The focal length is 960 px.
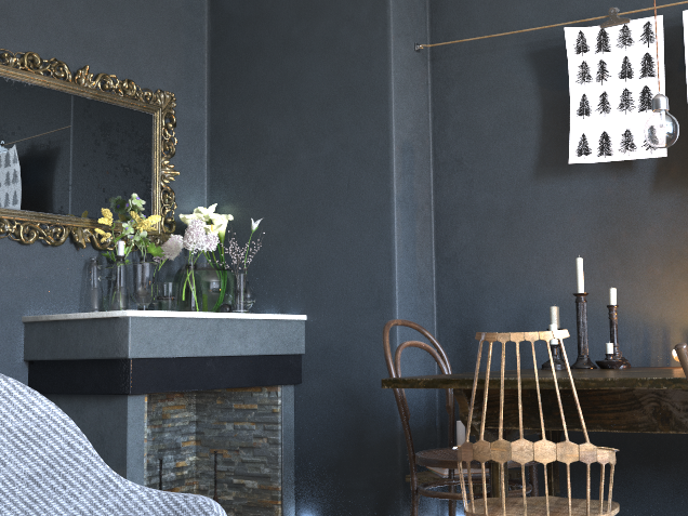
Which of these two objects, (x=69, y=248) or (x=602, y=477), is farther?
(x=69, y=248)

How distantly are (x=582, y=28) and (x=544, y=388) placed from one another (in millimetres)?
1818

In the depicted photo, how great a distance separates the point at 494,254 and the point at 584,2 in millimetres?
1119

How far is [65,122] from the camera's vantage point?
13.3 ft

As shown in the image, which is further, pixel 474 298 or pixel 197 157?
pixel 197 157

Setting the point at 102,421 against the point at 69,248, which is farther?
the point at 69,248

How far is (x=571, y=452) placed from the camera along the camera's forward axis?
2.42 metres

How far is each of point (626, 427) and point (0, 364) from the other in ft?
7.82

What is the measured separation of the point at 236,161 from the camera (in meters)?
4.61

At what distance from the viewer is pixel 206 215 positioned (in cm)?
456

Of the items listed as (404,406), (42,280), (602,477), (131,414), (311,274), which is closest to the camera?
(602,477)

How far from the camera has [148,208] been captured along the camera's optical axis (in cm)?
439

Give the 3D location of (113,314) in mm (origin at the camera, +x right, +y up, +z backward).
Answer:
(-831, -202, -3548)

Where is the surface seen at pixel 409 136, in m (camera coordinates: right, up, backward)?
(0.29, 0.53, -4.17)

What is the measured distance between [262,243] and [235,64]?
90cm

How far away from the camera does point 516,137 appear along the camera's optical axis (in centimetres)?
405

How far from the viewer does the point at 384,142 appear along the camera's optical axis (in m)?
4.10

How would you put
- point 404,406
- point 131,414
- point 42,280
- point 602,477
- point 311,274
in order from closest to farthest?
point 602,477 → point 404,406 → point 131,414 → point 42,280 → point 311,274

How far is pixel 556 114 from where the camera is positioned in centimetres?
395

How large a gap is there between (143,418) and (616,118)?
2.13 meters

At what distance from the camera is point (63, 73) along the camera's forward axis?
4.04 metres

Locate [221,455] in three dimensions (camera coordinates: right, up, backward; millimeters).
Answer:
(-548, -889, -4389)

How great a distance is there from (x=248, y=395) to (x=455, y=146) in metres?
1.44
